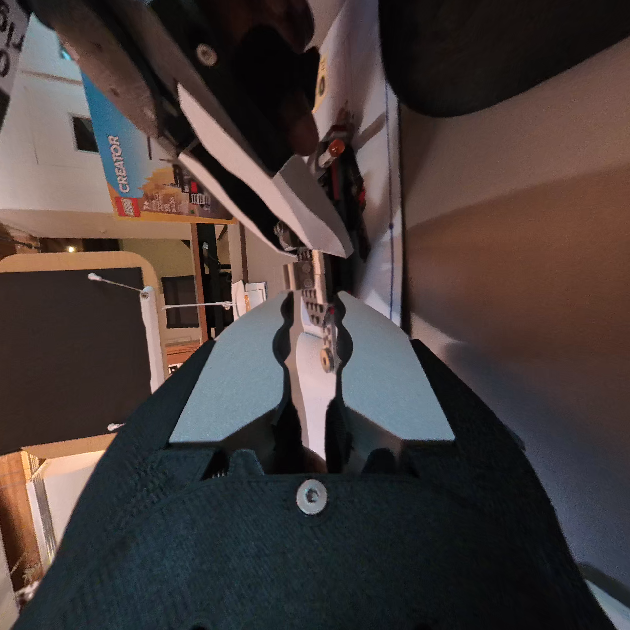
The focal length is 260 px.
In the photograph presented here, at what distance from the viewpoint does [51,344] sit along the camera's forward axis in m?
0.43

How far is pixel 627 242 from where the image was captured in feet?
0.20

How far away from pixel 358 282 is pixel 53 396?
1.839 ft

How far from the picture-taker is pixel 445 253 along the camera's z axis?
104mm

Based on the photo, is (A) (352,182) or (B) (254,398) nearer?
(B) (254,398)

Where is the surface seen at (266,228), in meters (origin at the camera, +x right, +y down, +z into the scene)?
(-0.031, -0.054, 0.167)

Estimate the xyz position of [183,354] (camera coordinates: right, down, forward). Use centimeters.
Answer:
(-125.7, 37.9, 253.5)

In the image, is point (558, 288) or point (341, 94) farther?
point (341, 94)

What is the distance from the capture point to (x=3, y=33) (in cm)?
9.5

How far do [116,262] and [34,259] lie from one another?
116 millimetres

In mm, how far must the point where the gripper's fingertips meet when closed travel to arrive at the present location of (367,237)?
45

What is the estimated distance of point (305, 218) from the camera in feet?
0.38

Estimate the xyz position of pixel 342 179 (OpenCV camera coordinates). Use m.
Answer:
(0.016, -0.077, 0.152)

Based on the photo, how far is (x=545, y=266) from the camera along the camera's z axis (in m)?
0.08

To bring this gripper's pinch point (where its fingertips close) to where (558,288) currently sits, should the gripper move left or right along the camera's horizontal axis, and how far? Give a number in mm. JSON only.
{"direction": "right", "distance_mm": 68}

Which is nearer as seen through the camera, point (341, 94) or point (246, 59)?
point (246, 59)

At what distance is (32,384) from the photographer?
432mm

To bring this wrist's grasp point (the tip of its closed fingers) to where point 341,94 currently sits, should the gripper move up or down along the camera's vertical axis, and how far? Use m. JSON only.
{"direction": "up", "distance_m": 0.120}

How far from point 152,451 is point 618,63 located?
13.8 cm

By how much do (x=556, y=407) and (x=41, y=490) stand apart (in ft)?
17.45

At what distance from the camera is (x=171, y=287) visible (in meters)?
2.20

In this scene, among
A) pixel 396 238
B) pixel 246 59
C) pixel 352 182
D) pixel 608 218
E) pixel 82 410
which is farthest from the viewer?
pixel 82 410

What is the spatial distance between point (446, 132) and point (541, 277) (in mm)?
63

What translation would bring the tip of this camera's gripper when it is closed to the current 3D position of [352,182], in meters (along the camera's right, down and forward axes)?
(0.022, -0.064, 0.004)

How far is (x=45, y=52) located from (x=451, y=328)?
5.73 meters

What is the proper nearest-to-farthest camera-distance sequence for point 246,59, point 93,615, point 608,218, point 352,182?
point 93,615 → point 608,218 → point 246,59 → point 352,182

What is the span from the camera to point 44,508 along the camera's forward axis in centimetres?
336.0
